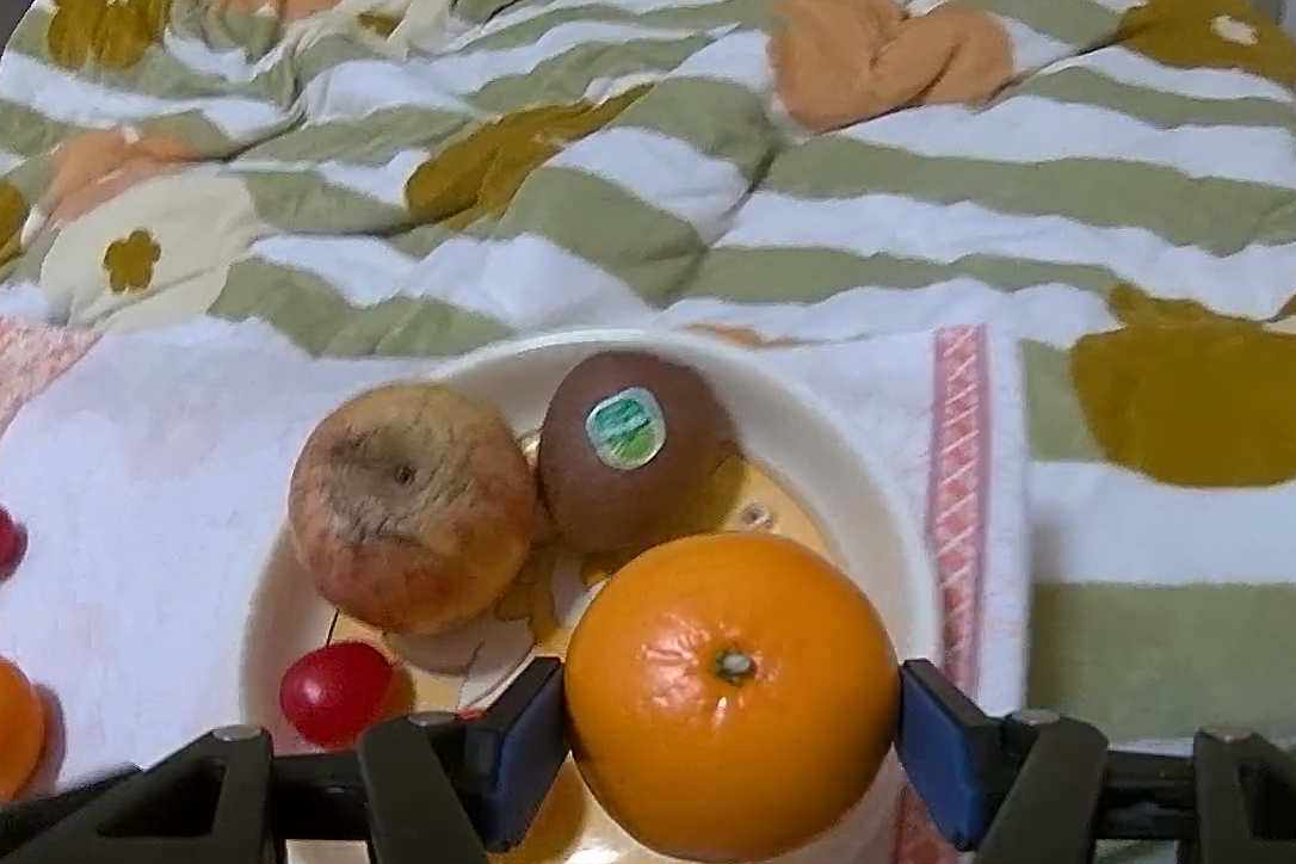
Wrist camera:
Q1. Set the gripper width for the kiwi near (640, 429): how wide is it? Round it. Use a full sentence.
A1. The real width of the kiwi near (640, 429) is roughly 2 inches.

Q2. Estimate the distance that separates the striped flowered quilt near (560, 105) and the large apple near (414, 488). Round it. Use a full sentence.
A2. The real-world distance between the striped flowered quilt near (560, 105) and the large apple near (414, 488) is approximately 25 inches.

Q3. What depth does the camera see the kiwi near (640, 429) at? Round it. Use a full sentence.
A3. The estimated depth of the kiwi near (640, 429) from the camera is 10 inches.

